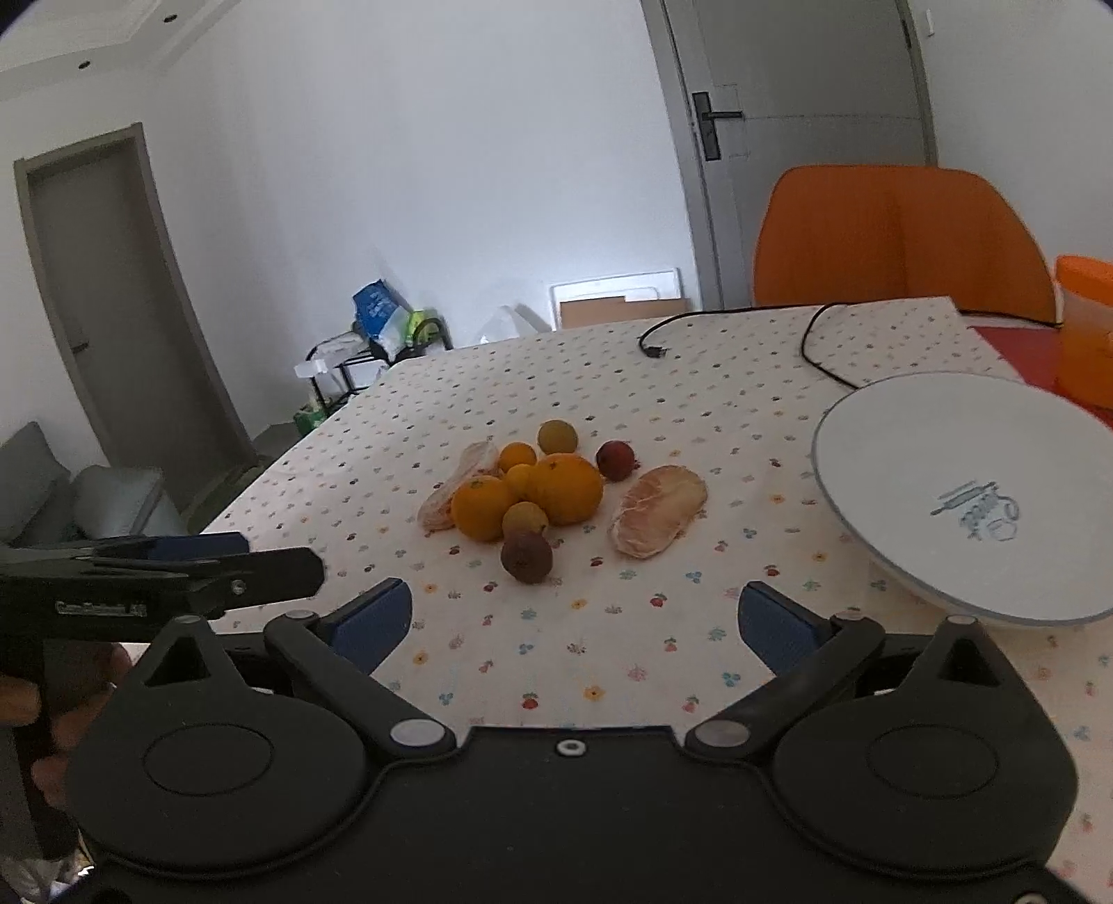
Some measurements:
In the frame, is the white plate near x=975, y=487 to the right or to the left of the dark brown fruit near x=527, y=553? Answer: right
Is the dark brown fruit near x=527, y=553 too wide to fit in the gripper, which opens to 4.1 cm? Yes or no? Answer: No
